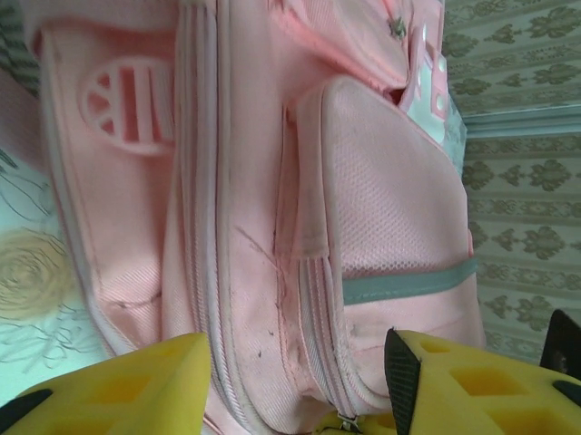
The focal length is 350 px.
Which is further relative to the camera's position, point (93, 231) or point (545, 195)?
point (545, 195)

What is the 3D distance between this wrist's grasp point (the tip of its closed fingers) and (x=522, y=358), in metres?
0.774

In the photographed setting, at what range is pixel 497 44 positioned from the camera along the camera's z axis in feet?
1.830

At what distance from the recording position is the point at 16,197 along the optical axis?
0.146 m

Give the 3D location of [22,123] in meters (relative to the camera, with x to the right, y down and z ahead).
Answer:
(-0.113, -0.039, 0.146)

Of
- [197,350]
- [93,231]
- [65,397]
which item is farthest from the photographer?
[93,231]

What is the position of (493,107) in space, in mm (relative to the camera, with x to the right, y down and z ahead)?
(427, -237, 748)

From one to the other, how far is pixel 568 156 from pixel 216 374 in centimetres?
84.8

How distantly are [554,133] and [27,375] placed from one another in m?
0.910

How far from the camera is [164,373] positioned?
0.069 meters

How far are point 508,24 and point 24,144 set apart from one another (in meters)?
0.618

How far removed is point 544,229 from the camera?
0.705 metres

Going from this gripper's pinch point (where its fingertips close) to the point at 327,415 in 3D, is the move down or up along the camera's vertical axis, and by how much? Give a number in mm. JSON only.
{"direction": "down", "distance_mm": 46}

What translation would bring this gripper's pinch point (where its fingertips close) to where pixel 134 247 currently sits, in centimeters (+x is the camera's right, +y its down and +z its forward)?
(-5.8, -2.4, 3.0)

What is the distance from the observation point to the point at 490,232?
761 millimetres

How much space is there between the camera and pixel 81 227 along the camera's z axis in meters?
0.120

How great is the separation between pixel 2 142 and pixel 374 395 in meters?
0.177

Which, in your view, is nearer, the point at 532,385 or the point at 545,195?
the point at 532,385

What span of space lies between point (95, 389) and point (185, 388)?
0.017m

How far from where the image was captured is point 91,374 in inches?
2.72

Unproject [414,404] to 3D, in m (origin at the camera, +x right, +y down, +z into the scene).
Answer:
(0.025, 0.039, 0.074)

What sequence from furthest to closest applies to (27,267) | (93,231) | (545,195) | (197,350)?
(545,195) → (27,267) → (93,231) → (197,350)

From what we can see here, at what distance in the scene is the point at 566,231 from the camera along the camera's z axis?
2.242 feet

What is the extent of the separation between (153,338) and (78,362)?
72mm

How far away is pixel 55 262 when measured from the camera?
16.0cm

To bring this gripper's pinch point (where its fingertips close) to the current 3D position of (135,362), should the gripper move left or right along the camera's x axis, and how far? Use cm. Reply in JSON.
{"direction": "left", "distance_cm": 3.5}
